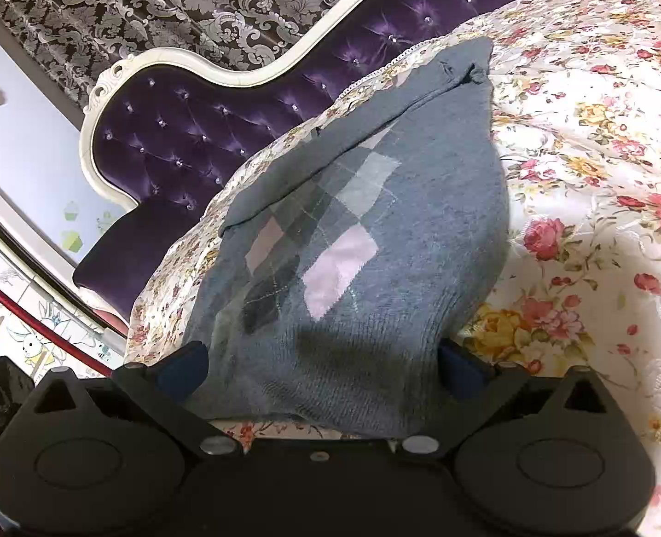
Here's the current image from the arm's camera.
Operator: Camera distance of point 165,274?
Robot: 674 millimetres
Operator: How far away from the viewer does point 428,349 sit?
Robot: 136 millimetres
Operator: What is the distance between the camera and point 200,193?
Robot: 889 millimetres
Operator: Looking at this photo, what's the depth of point 162,248?
Robot: 811 millimetres
Operator: Pick the nearer of point 393,284 and point 154,92.
Robot: point 393,284
Operator: Camera-to-point 450,198 range?
Robot: 192 millimetres
Operator: Any idea how far point 428,349 is from point 200,193?
Robot: 887 millimetres
